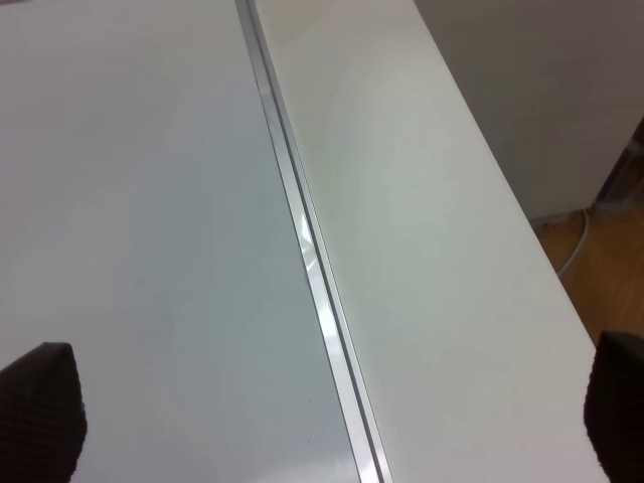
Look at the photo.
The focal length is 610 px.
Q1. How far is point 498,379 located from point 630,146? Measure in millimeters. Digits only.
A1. 921

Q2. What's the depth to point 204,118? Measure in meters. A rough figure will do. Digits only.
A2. 0.50

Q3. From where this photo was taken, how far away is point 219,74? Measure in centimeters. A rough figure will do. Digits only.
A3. 53

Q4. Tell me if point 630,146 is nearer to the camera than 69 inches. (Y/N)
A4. Y.

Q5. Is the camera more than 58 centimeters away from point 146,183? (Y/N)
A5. N.

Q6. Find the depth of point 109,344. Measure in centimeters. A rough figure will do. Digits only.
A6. 38

